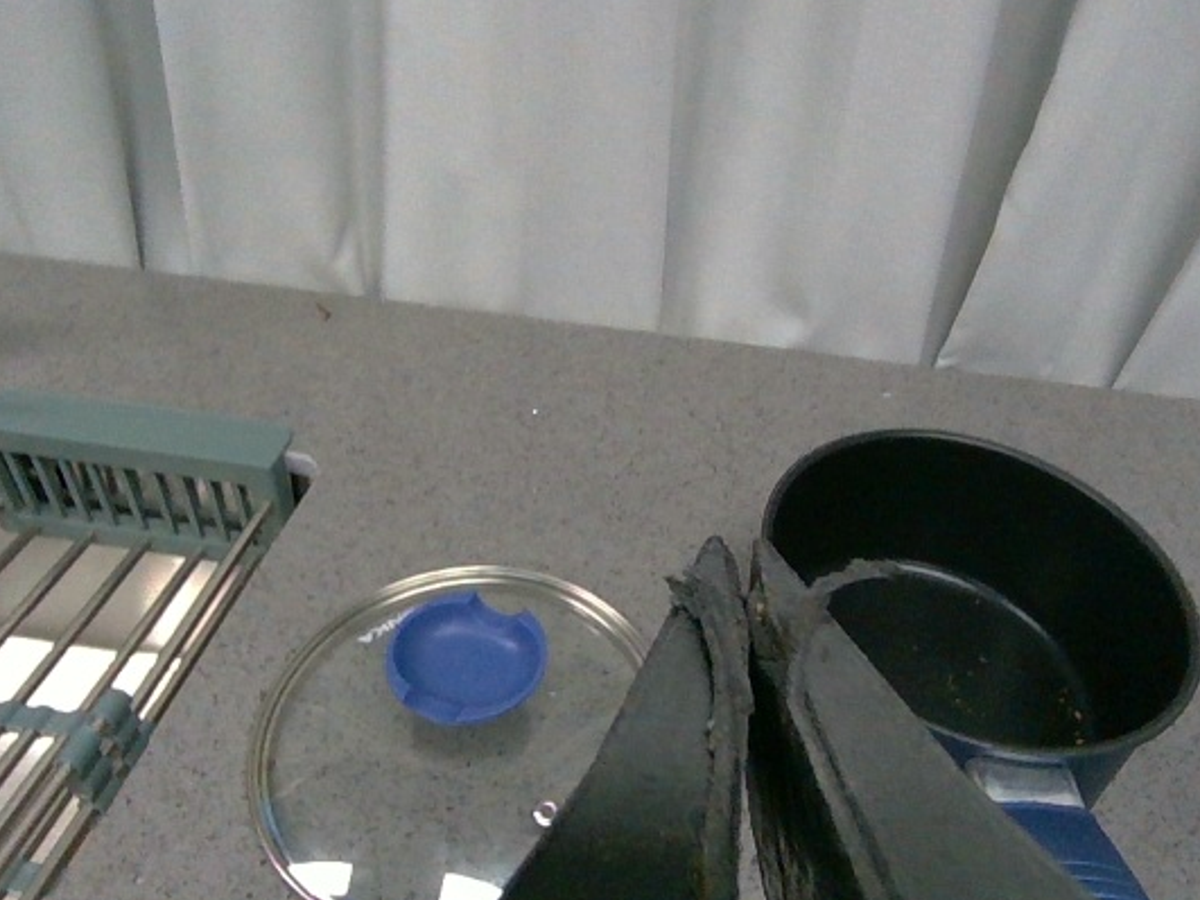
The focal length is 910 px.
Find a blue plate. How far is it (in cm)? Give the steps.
Location: (464, 661)
Endpoints: (393, 632), (536, 688)
Size in pixels = √((536 - 393)² + (688 - 632)²) = 154 px
True size ≈ 6.0 cm
Depth = focal length · true size / size in pixels = 910 · 6.0 / 154 = 35.5 cm
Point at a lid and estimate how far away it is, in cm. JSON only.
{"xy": [398, 819], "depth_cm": 34.2}
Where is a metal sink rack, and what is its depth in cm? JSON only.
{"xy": [172, 494], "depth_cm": 55.1}
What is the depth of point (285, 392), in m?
0.566
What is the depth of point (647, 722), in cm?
7.1
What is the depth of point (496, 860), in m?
0.332
